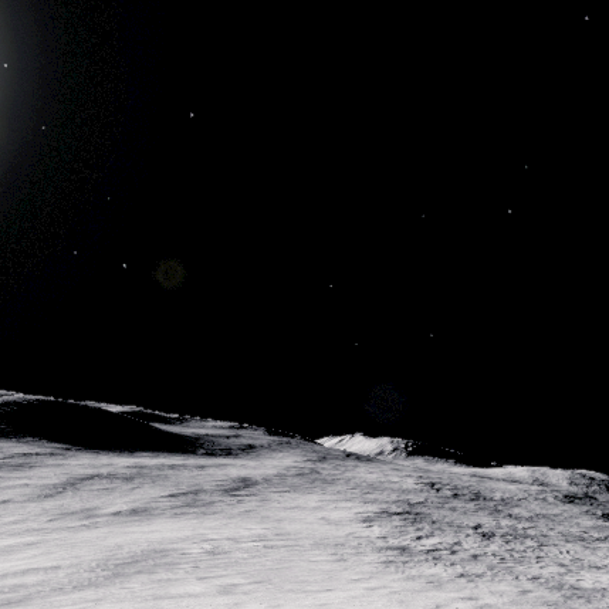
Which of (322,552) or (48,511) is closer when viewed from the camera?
(322,552)

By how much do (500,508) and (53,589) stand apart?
174ft

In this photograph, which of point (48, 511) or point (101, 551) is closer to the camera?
point (101, 551)

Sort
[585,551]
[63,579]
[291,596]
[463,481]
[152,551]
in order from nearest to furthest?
[291,596]
[63,579]
[152,551]
[585,551]
[463,481]

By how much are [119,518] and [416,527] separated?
2253 cm

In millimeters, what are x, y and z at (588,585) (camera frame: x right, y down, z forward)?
(9905, 10108, 16508)

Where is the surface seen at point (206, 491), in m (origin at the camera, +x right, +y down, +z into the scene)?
(-10.62, 20.27, 46.13)

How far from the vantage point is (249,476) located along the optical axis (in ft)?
200

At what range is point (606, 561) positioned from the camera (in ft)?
89.9

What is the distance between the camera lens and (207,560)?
19.0 metres

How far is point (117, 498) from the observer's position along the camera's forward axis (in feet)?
130

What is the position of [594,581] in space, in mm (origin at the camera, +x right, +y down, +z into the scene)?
(10999, 10840, 18001)

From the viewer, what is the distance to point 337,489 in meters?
56.1

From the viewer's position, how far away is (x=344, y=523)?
34.1m

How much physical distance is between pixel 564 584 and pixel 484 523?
28.6m

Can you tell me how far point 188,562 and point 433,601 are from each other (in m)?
11.2

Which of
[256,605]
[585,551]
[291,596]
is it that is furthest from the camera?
[585,551]

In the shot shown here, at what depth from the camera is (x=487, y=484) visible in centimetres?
7829

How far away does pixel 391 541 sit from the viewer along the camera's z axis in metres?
27.1

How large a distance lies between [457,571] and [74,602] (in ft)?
46.5

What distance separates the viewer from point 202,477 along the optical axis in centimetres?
5604

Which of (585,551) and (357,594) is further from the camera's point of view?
(585,551)

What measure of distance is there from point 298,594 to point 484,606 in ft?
15.5
